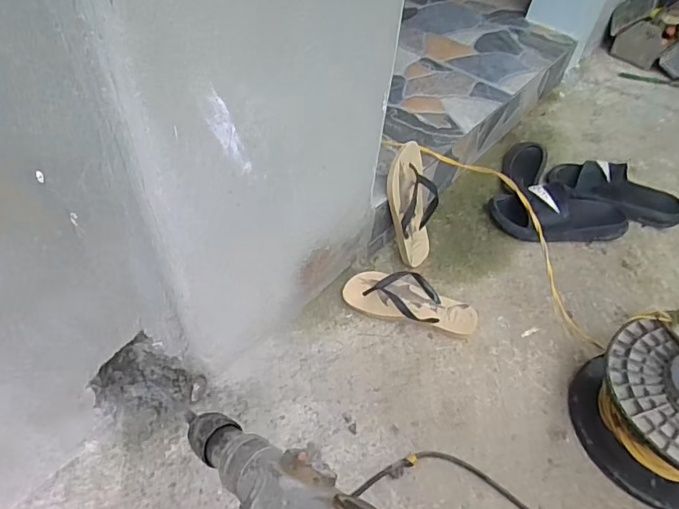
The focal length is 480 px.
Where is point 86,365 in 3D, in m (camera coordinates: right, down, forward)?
(-0.292, 0.128, 0.542)

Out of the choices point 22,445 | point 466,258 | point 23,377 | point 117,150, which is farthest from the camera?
point 466,258

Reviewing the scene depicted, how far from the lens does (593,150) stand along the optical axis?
3.825 feet

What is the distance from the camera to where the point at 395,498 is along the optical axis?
0.630 metres

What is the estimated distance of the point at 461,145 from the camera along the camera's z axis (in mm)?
971

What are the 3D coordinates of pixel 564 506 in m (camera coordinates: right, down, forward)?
(0.299, 0.336, 0.644)

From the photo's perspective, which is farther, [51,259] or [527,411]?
[527,411]

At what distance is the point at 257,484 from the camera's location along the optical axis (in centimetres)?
44.3

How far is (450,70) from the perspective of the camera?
1108mm

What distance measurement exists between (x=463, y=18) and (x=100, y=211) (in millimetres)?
1155

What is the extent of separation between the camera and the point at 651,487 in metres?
0.656

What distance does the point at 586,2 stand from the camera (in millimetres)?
1283

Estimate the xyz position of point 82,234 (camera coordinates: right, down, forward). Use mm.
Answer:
(-244, -19, 448)

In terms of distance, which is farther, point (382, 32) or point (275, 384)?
point (275, 384)

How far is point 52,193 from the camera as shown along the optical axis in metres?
0.403

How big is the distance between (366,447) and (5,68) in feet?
1.951

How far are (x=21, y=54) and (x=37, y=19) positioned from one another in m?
0.027

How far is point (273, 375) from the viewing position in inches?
28.59

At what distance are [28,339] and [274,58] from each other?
0.359m

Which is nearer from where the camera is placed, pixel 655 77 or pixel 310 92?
pixel 310 92

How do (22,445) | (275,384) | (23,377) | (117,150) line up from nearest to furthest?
(117,150)
(23,377)
(22,445)
(275,384)

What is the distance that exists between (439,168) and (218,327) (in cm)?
53.6

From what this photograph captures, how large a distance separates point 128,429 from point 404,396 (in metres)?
0.397
